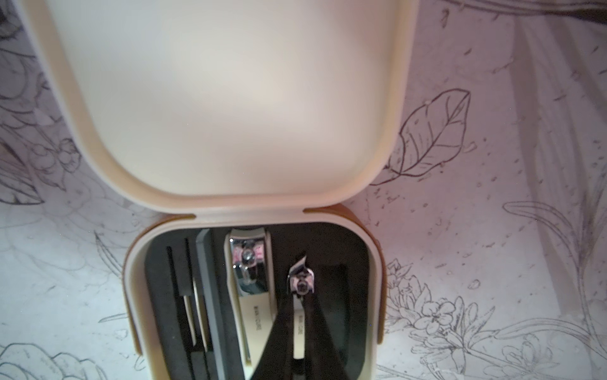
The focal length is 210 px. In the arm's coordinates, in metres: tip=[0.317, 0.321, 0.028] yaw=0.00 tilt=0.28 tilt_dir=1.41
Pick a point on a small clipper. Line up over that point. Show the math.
Small clipper: at (300, 279)
Where the gripper would land: (298, 283)
Error right in the image: about 0.000 m
Error up in the image: about 0.011 m
Image right, in the arm's axes = (cos(yaw), sin(yaw)) = (cos(0.00), sin(0.00)) = (1.000, 0.000)
Image up, in the arm's axes = (-sin(yaw), cos(yaw)) = (0.000, 1.000)
Move = error right * image right + error up * image up = 0.000 * (1.000, 0.000) + 0.011 * (0.000, 1.000) = (0.000, 0.011) m
New position = tip + move = (0.317, 0.321) + (0.000, 0.011) = (0.317, 0.332) m
Distance to move = sqrt(0.000^2 + 0.011^2) = 0.011 m
Lined up before the move (within 0.02 m)? 0.011 < 0.02, so yes
